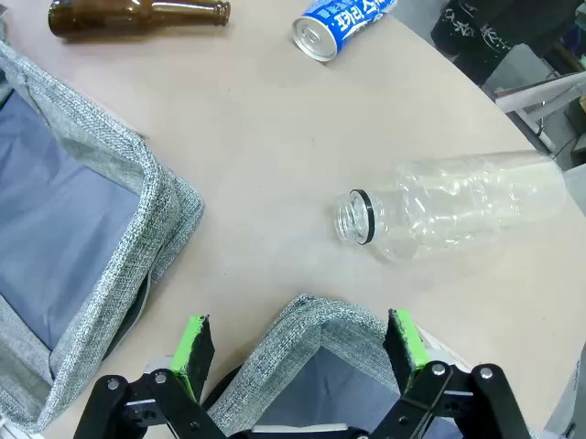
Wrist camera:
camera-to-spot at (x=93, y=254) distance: 23.4 cm
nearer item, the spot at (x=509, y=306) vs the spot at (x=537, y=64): The spot at (x=509, y=306)
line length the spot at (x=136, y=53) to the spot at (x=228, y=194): 18.3 cm
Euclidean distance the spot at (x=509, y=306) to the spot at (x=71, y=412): 44.9 cm
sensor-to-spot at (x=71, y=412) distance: 21.2 cm
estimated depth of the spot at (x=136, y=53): 27.4 cm
